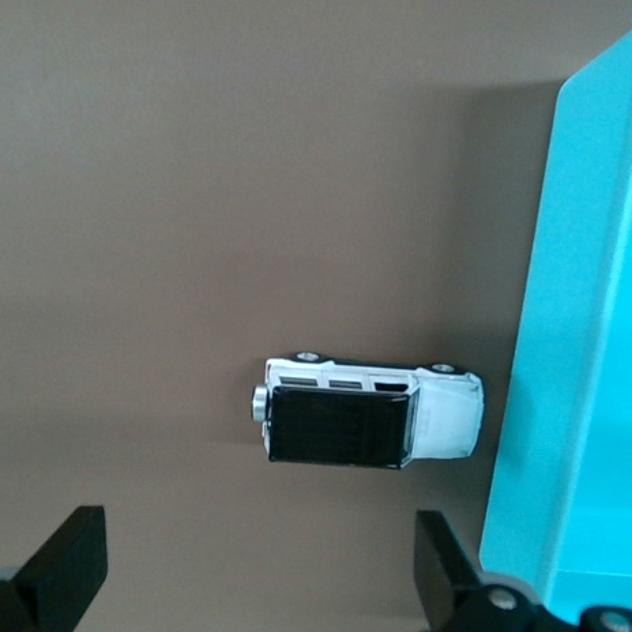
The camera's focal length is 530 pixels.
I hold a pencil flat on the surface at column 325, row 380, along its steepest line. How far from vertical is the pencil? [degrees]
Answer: 8 degrees
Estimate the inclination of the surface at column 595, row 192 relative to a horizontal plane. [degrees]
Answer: 86 degrees
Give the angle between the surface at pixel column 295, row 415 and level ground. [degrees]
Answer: 2 degrees
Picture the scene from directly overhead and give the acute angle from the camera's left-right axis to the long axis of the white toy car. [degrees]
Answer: 5 degrees
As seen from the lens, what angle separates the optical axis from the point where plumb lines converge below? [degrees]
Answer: 11 degrees
